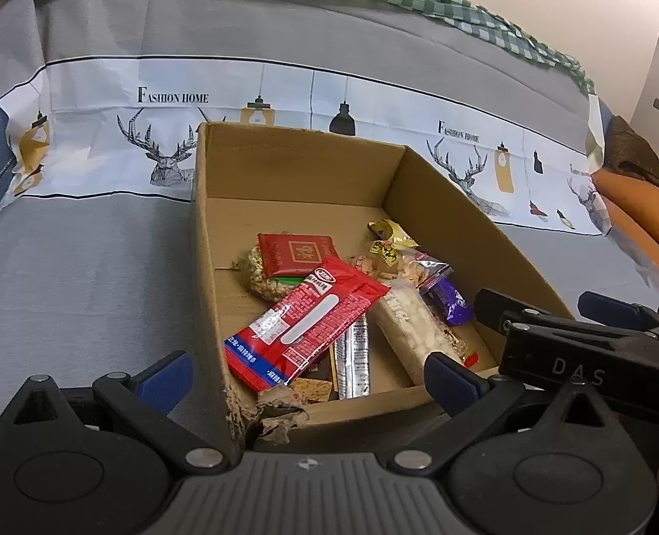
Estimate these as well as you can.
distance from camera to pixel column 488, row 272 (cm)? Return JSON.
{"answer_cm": 34.9}
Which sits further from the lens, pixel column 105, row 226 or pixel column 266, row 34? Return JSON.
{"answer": "pixel column 266, row 34"}
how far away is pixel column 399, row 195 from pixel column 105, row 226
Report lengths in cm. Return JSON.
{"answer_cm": 39.0}
